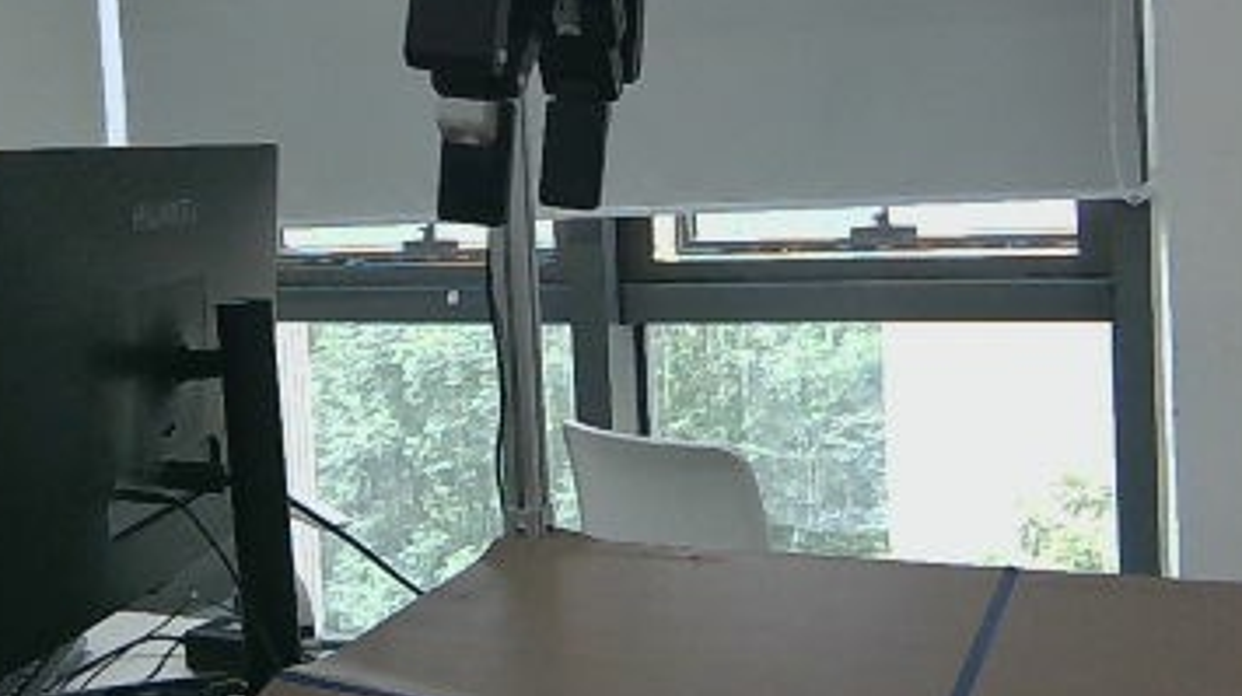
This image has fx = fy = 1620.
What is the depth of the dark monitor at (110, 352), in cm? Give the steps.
Real span: about 31.1 cm
Opposite edges: (110, 148), (110, 613)
Span in the image = 613 - 148 = 465 px
Depth = focal length * real span / span in the image = 1620 * 31.1 / 465 = 108.3 cm
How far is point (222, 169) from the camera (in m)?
1.262
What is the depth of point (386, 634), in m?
1.102
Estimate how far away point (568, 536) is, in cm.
133.9
